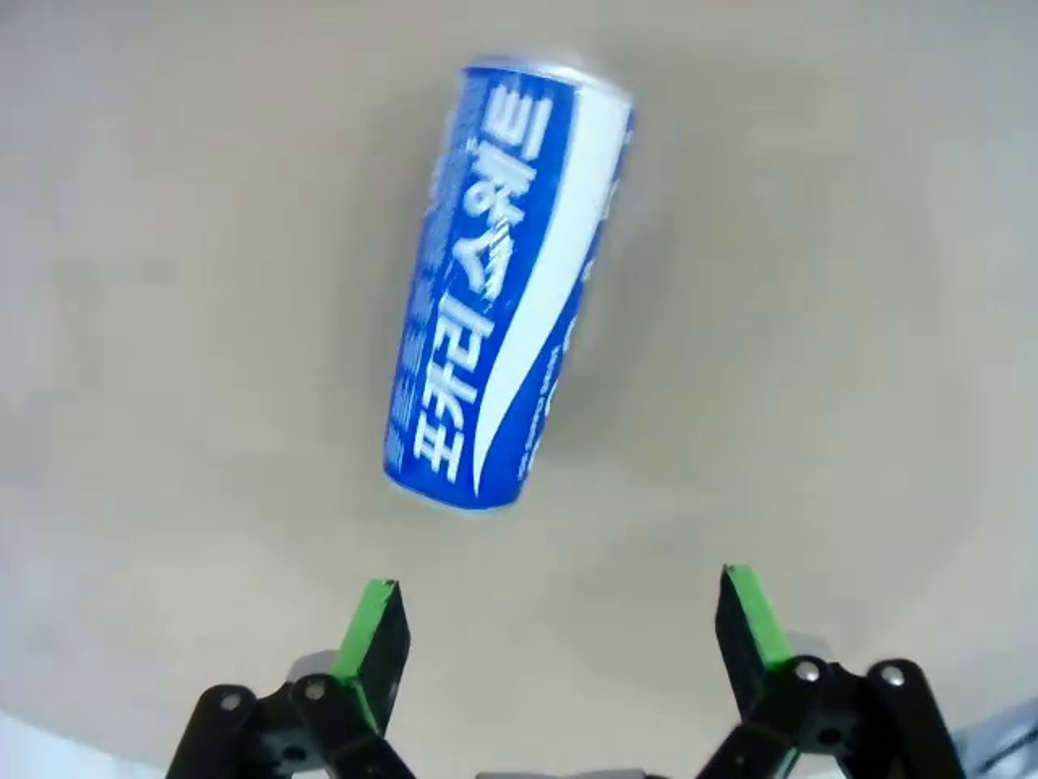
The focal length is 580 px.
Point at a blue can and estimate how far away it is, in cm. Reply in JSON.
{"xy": [539, 133], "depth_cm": 13.8}
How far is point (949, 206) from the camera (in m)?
0.173
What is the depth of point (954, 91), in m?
0.156
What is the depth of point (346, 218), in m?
0.202
